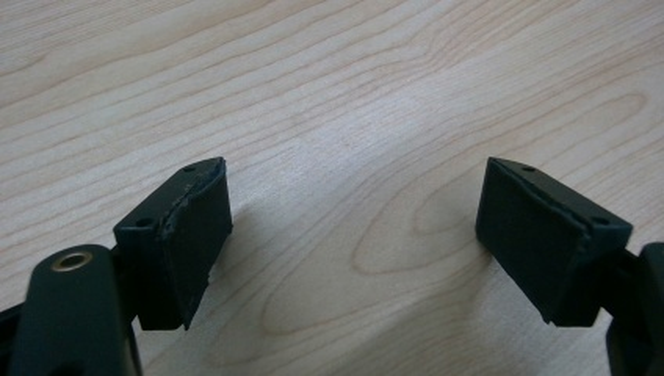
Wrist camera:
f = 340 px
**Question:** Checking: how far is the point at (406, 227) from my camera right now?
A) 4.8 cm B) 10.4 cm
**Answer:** B)

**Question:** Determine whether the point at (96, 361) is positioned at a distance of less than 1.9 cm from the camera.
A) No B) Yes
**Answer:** A)

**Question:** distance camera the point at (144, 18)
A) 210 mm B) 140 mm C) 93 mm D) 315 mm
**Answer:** B)

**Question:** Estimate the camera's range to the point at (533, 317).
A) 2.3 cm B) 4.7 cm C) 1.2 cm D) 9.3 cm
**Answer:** D)

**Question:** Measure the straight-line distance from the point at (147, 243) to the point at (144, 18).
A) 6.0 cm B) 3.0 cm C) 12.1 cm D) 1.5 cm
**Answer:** C)

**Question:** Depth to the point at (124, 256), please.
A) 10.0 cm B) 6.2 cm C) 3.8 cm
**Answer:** B)

